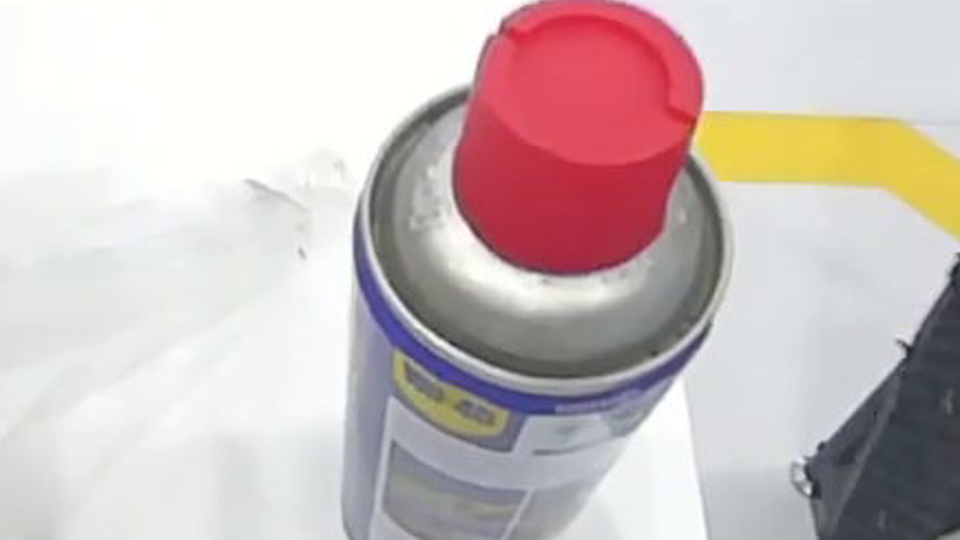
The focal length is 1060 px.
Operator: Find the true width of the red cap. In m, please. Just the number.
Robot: 0.031
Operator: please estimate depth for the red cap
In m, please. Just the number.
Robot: 0.148
